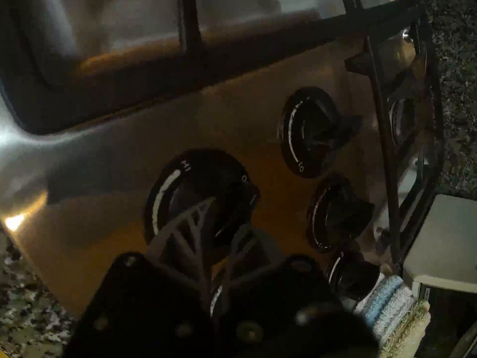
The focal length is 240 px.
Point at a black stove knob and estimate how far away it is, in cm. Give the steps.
Location: (313, 129)
Edge pixels: (283, 113), (335, 150)
Size in the image = √((335 - 283)² + (150 - 113)²) = 64 px
True size ≈ 4.1 cm
Distance = focal length × true size / size in the image = 240 × 4.1 / 64 = 15.4 cm
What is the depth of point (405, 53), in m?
0.254
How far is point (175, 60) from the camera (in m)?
0.097
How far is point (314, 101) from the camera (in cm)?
16.8
